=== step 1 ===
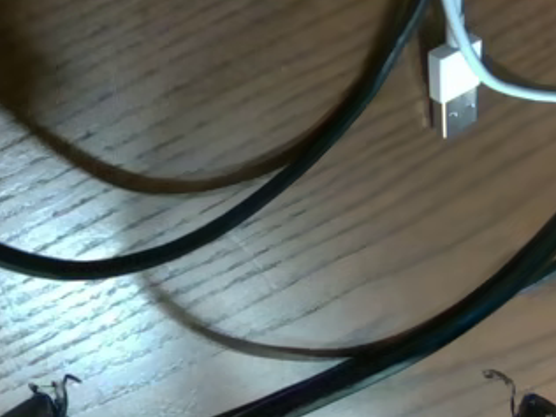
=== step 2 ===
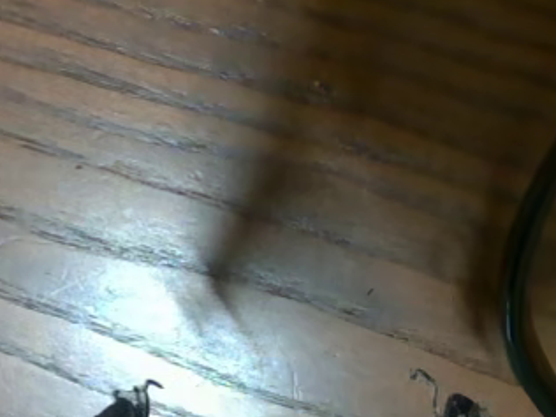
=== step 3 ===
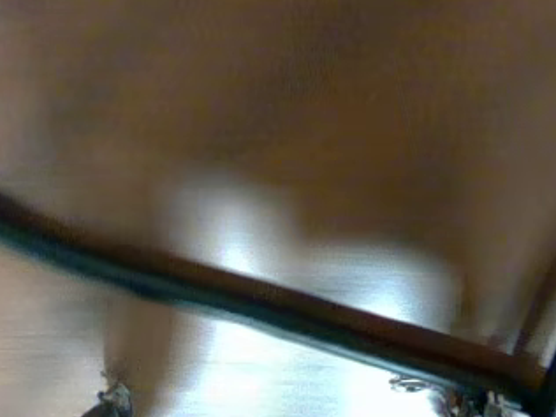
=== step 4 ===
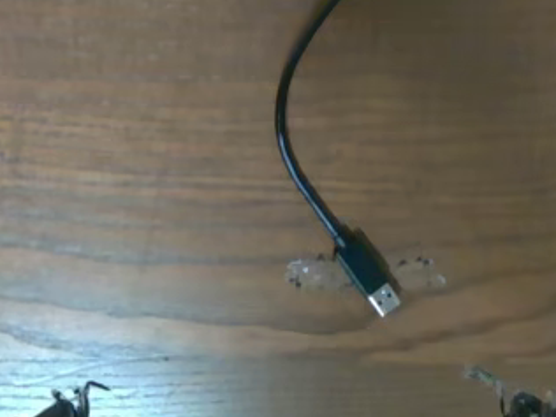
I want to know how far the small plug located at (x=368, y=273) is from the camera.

27.8 centimeters.

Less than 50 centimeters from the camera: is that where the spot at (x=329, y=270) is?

Yes.

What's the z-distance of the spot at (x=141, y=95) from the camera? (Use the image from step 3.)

7.6 centimeters.

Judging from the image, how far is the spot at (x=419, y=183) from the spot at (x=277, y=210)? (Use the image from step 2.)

2.7 centimeters.

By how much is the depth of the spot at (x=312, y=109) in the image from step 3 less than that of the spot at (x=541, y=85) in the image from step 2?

2.3 centimeters.

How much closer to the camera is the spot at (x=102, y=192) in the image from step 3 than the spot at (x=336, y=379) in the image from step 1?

12.0 centimeters.

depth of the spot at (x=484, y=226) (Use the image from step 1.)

19.2 centimeters.

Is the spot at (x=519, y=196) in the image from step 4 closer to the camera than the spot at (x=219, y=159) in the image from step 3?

No.

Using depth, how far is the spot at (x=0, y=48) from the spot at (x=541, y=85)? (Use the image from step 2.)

9.6 centimeters.

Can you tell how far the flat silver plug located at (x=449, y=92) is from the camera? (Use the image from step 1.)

16.1 centimeters.

